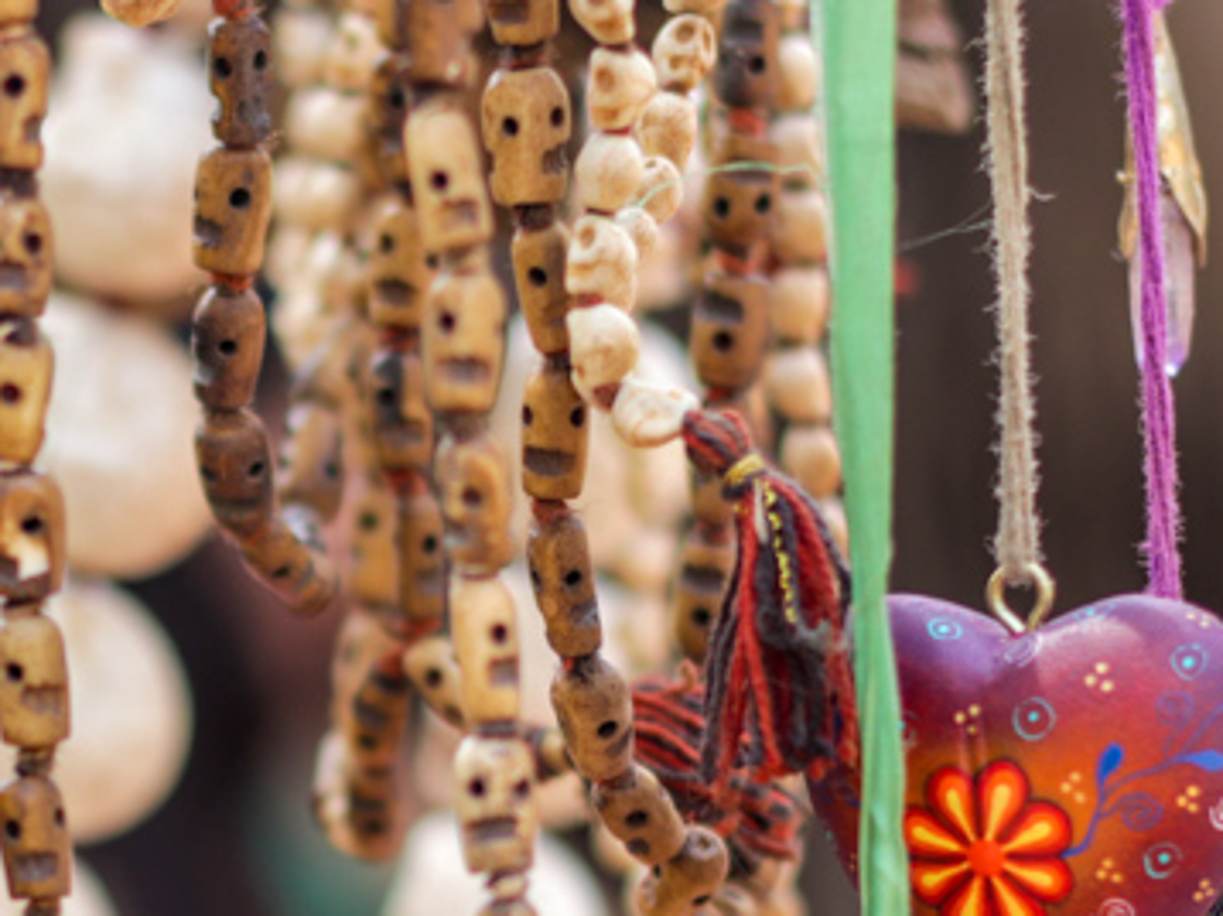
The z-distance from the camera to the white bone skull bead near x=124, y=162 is 57.4 cm.
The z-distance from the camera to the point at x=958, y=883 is 47.0 cm.
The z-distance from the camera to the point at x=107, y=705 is 59.2 cm.
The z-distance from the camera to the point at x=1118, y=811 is 46.0 cm.
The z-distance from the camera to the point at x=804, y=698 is 46.6 cm.
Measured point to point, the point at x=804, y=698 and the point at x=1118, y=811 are 3.5 cm apart.
